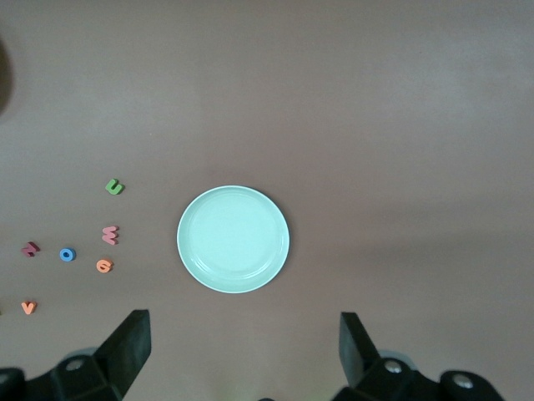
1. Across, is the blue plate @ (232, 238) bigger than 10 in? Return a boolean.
false
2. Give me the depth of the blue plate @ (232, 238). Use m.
0.593 m
